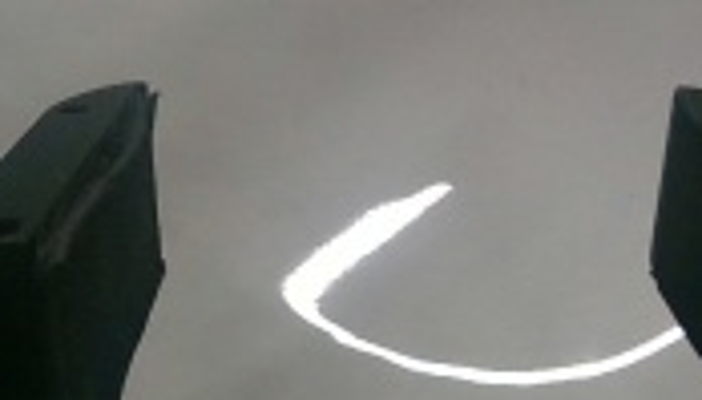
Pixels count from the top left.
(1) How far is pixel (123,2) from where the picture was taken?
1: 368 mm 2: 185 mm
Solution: 2
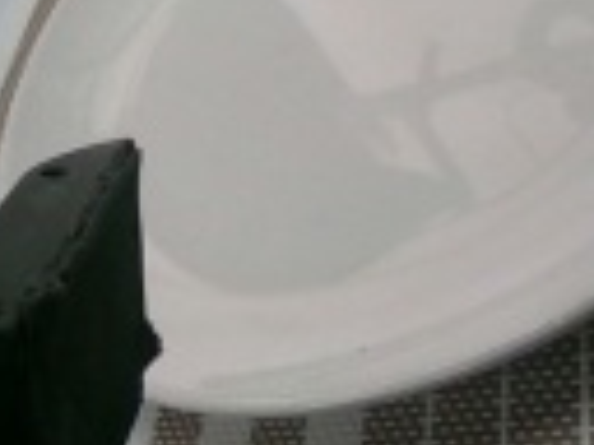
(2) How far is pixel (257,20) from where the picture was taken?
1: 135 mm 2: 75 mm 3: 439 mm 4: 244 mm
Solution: 4
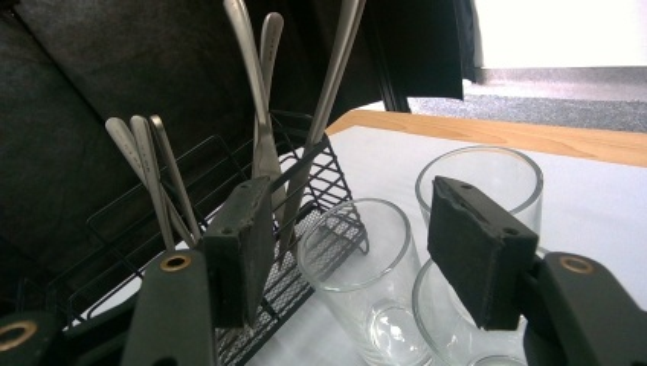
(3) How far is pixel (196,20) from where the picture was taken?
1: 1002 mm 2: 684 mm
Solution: 1
